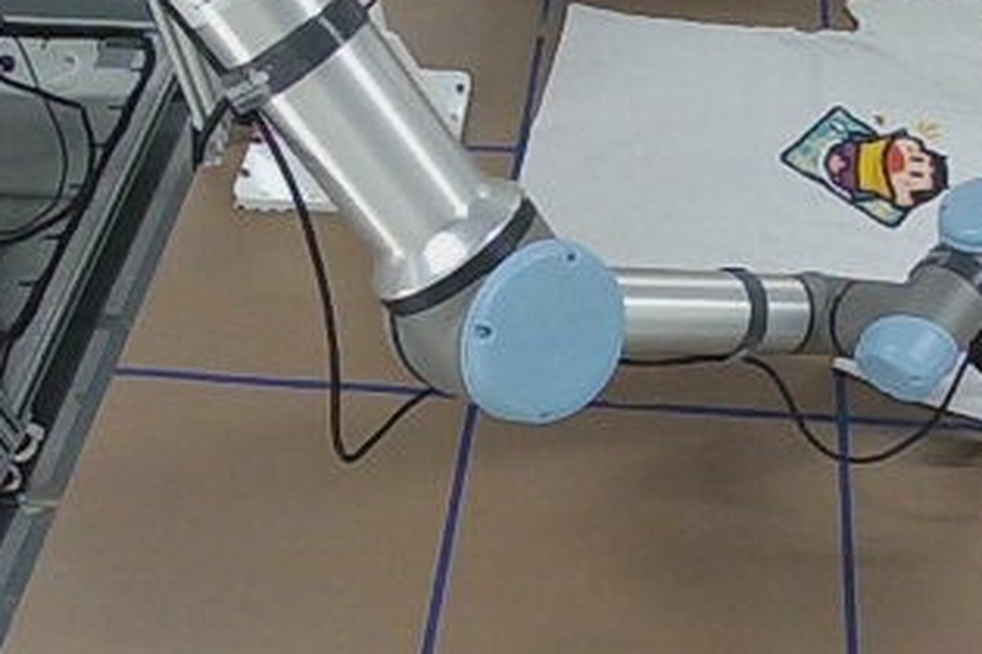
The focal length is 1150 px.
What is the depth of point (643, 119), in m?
1.506
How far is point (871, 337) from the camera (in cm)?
96.0
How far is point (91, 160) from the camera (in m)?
2.454
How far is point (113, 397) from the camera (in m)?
1.241
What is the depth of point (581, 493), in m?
1.179
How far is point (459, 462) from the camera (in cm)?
120.6
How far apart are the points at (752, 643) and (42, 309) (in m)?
1.793
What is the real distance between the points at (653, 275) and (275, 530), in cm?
48.1
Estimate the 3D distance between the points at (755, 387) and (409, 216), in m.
0.637
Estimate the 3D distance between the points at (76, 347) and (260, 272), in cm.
122.0
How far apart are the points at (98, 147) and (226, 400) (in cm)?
151.9
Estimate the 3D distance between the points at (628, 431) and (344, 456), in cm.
29.7
